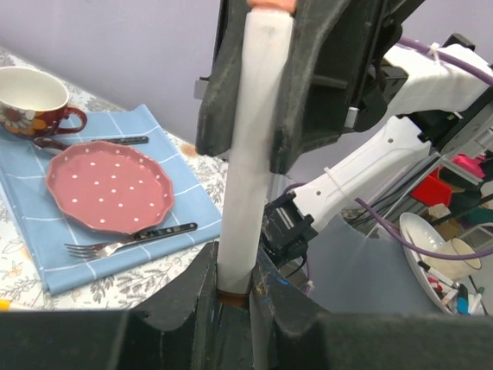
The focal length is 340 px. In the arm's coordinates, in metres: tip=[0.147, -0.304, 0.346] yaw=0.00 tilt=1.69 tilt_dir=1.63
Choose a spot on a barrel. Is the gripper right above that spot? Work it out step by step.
Barrel: pixel (249, 147)
Going straight down, the gripper lands: below the image
Offset right in the image ≈ -0.024 m
Offset up in the image ≈ -0.018 m, ignoring height (the point only appears above the landing spot because of the viewpoint)
Image right, in the arm's axes = (cos(yaw), sin(yaw)) = (cos(0.00), sin(0.00)) = (1.000, 0.000)
Image up, in the arm's axes = (-sin(yaw), cos(yaw)) = (0.000, 1.000)
Move = offset right × image right + offset up × image up = -0.024 × (1.000, 0.000) + (-0.018) × (0.000, 1.000) = (-0.024, -0.018) m
Target = tip + move = (0.147, -0.304) + (-0.024, -0.018) = (0.123, -0.322) m
Length of the move = √((-0.024)² + (-0.018)²) = 0.030 m
Lined up (within 0.02 m)? 0.030 ≥ 0.02, so no
